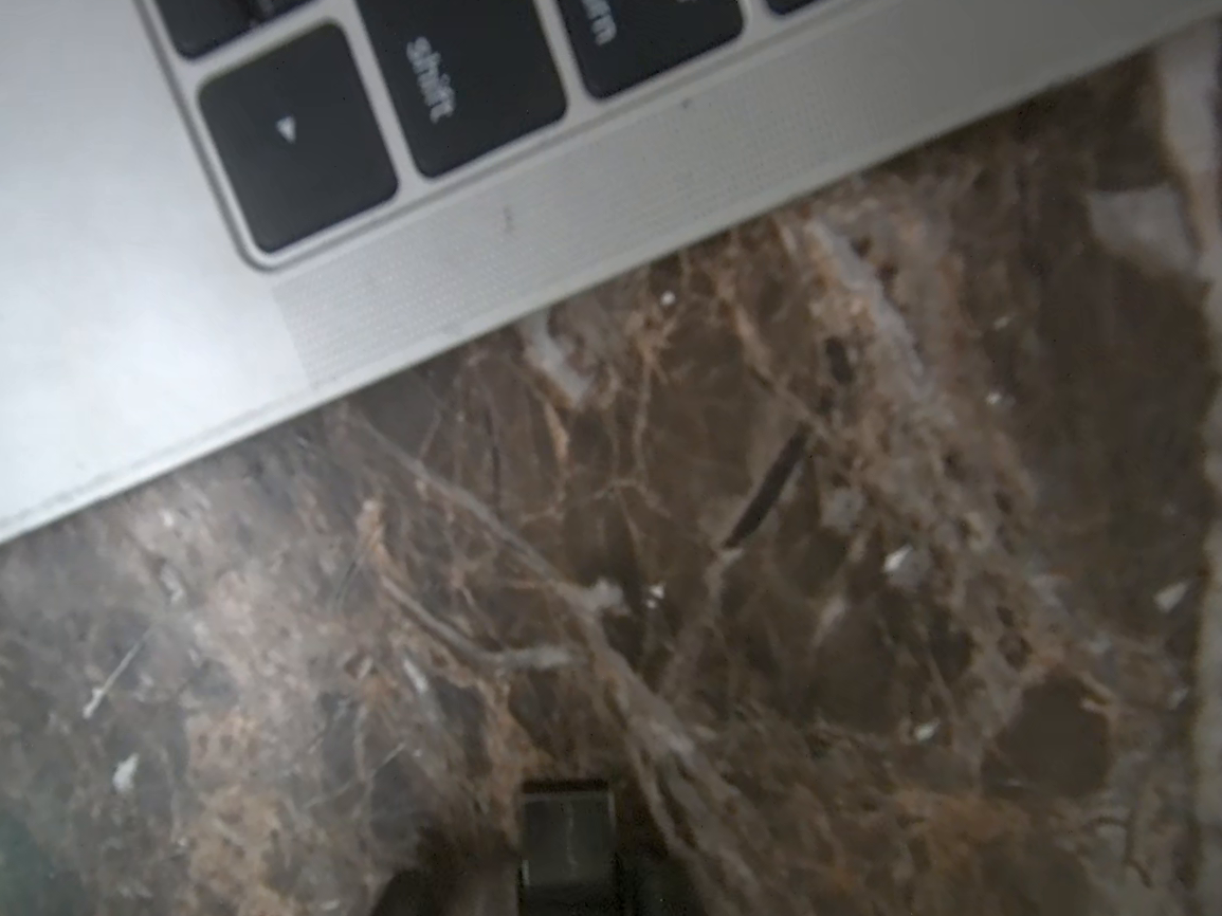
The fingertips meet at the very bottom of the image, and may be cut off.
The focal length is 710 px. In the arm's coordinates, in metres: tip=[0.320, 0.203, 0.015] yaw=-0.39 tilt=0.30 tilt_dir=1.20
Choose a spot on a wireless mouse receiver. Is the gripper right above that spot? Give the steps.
Wireless mouse receiver: at (568, 861)
Going straight down, the gripper lands at: (535, 906)
Gap right in the picture ≈ 0.005 m
Gap up in the picture ≈ 0.007 m
Picture right, in the arm's axes = (cos(yaw), sin(yaw)) = (cos(-0.39), sin(-0.39)) = (0.925, -0.380)
Picture up, in the arm's axes = (-sin(yaw), cos(yaw)) = (0.380, 0.925)
Move = gap right × picture right + gap up × picture up = 0.005 × (0.925, -0.380) + 0.007 × (0.380, 0.925) = (0.007, 0.005) m
Goal = tip + move = (0.320, 0.203) + (0.007, 0.005) = (0.327, 0.208) m
Distance to move = √(0.007² + 0.005²) = 0.009 m
Lined up (within 0.02 m)? 0.009 < 0.02, so yes
